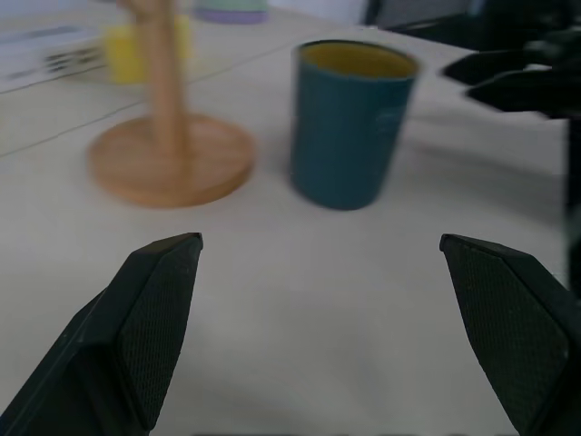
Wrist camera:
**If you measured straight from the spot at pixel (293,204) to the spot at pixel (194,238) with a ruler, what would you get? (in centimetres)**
approx. 17.3 centimetres

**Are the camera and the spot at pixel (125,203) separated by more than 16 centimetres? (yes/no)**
yes

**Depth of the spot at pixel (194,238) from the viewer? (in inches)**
approx. 3.9 inches

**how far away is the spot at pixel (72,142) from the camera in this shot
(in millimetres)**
approx. 308 millimetres

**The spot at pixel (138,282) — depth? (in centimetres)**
approx. 6.8 centimetres

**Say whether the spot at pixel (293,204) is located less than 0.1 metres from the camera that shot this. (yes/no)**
no

